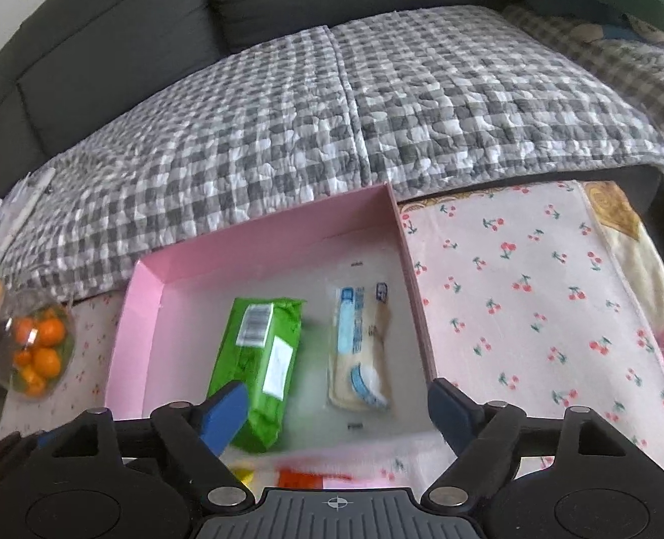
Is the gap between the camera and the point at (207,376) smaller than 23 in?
yep
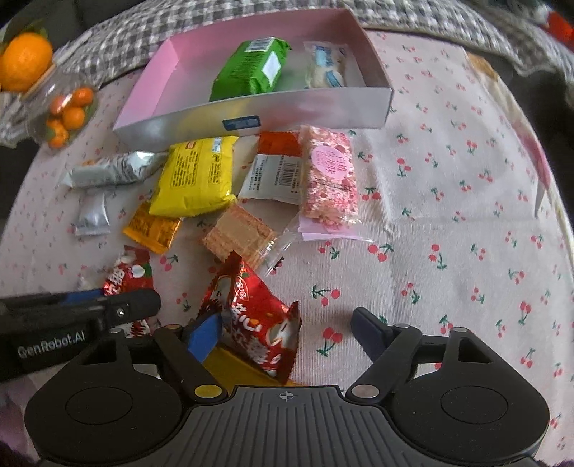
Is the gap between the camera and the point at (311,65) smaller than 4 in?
nope
